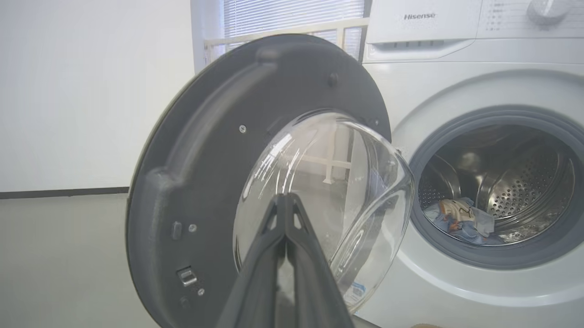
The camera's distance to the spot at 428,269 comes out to 50.6 centimetres.
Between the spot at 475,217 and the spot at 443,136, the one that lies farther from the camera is the spot at 475,217.
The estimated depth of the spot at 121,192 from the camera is 161.2 centimetres.
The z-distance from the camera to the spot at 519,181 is 61.4 centimetres.
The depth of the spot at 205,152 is 18.6 centimetres.
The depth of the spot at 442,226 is 56.8 centimetres.
